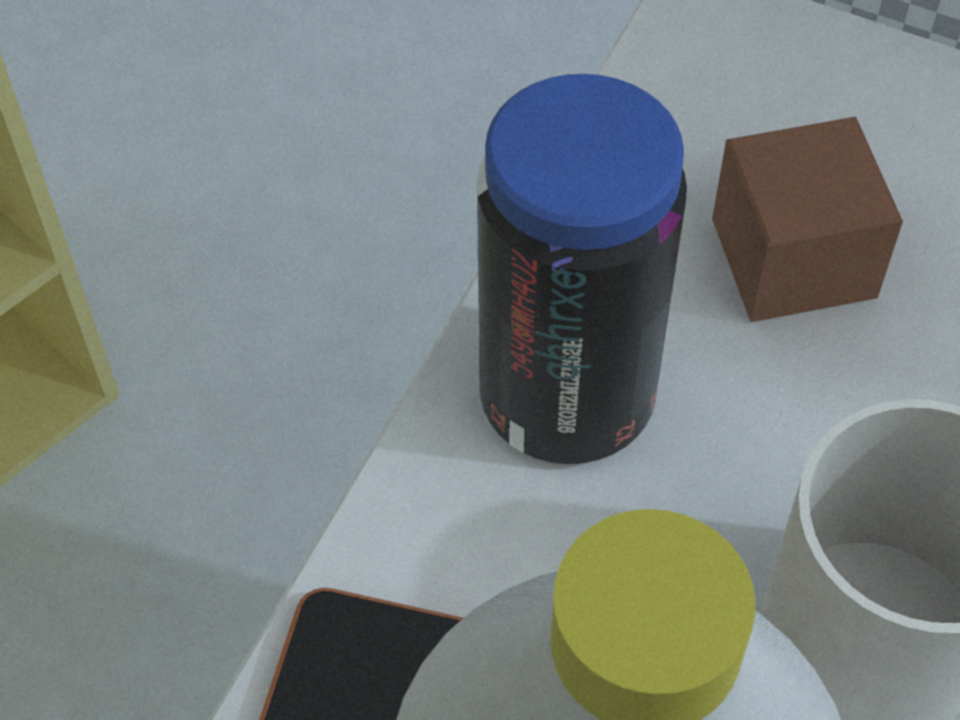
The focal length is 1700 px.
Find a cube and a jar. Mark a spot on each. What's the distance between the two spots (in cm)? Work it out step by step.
Cube: at (805, 218), depth ≈ 61.9 cm
Jar: at (576, 264), depth ≈ 51.6 cm
Difference in the image plane ≈ 9.2 cm
Depth difference = 61.9 - 51.6 = 10.3 cm
Distance = √(difference in the image plane² + depth difference²) = √(9.2² + 10.3²) = 13.8 cm
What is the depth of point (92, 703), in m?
1.499
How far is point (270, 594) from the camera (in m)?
1.555
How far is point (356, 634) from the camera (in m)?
0.578
